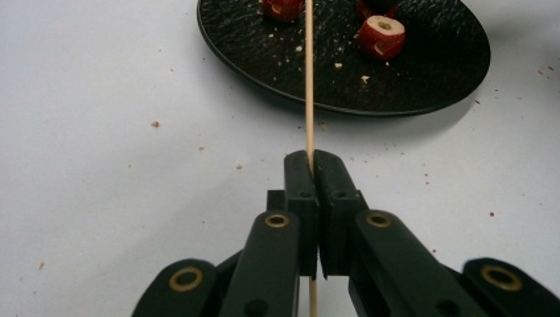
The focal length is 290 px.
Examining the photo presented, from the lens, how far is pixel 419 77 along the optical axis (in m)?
0.188

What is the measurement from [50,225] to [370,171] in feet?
0.518

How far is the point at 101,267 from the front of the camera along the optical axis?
120 mm

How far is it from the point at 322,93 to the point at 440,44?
0.372ft

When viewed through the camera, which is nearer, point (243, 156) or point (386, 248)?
point (386, 248)

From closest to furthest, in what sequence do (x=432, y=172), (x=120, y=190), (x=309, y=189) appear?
(x=309, y=189) → (x=120, y=190) → (x=432, y=172)

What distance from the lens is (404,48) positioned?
21.0 centimetres

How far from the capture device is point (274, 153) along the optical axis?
0.159 meters

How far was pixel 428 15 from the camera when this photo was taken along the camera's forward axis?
0.756 ft

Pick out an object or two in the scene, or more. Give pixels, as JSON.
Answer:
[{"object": "thin wooden skewer", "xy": [307, 79]}]

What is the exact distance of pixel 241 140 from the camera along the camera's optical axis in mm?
163

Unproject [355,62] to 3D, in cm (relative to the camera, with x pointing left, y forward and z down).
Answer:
(-5.2, 19.6, -6.6)

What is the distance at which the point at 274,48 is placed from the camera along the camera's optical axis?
194 millimetres

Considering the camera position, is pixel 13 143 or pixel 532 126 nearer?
pixel 13 143

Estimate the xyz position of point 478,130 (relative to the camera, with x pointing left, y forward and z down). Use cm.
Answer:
(-12.7, 18.3, -1.8)

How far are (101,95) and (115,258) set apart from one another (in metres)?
0.104

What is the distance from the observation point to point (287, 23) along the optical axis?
8.49 inches

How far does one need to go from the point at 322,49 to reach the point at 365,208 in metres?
0.153
